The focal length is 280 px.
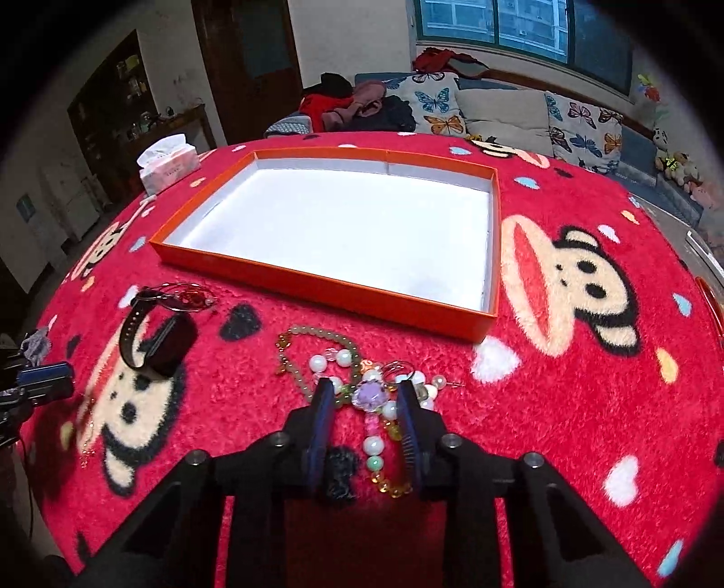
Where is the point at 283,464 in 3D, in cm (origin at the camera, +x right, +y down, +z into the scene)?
(-2.3, 4.4, 7.0)

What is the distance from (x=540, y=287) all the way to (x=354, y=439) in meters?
0.163

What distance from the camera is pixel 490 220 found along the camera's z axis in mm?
216

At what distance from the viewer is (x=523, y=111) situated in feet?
3.612

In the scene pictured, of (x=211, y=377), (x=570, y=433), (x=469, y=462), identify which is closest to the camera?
(x=469, y=462)

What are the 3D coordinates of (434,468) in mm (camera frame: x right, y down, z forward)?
(21, 45, 70)

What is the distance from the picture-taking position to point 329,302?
172 mm

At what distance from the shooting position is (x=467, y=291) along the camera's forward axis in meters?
0.175

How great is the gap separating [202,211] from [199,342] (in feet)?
0.586

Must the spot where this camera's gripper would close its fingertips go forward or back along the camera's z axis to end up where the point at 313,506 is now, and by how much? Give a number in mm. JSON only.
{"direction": "back", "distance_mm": 24}

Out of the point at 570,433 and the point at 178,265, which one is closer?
the point at 570,433

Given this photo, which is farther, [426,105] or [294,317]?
[426,105]

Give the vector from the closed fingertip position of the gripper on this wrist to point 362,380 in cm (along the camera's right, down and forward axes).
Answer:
(-0.1, -0.3, 0.8)

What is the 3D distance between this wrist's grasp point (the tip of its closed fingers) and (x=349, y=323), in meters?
0.052

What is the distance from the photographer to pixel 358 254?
0.671ft

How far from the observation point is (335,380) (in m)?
0.143

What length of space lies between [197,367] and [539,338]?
21.9 centimetres

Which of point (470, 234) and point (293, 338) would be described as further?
point (470, 234)

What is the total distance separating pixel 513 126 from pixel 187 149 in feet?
5.357

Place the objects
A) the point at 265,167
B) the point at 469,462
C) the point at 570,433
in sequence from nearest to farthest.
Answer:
the point at 469,462 < the point at 570,433 < the point at 265,167

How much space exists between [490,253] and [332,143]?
0.321m

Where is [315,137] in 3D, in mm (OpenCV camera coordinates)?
(-82, -305, 411)

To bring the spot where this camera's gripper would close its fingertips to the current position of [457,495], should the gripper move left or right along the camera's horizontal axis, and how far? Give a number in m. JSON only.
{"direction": "right", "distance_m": 0.023}

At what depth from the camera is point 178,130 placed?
181.6 centimetres

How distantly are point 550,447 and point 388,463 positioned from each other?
0.086 metres

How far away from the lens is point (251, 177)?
0.317 metres

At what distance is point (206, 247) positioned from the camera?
23.4 cm
